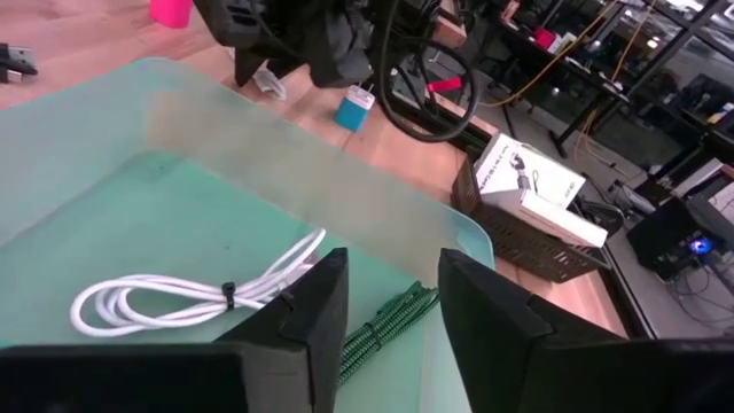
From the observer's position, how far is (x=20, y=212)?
194mm

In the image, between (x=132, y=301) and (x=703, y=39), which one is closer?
(x=132, y=301)

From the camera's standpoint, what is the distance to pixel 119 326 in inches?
6.80

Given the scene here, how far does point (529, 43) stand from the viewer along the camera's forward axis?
3.46m

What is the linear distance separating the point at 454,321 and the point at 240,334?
0.05 meters

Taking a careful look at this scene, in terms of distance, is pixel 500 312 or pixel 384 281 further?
pixel 384 281

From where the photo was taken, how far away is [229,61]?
1.370ft

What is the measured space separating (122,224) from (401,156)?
0.30m

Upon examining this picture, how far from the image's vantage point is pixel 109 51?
1.082 feet

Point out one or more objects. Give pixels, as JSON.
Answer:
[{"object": "green cable", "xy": [390, 321]}]

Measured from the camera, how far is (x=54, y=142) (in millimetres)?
197

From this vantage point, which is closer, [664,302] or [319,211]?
[319,211]

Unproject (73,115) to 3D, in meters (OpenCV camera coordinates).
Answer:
(-0.154, -0.047, 0.197)

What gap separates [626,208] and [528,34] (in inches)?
71.18

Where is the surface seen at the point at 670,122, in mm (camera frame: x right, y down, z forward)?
(3161, -840, 3838)

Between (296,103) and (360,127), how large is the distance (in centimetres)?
8.0

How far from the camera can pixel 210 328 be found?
198mm

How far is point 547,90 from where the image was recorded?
3.93 metres
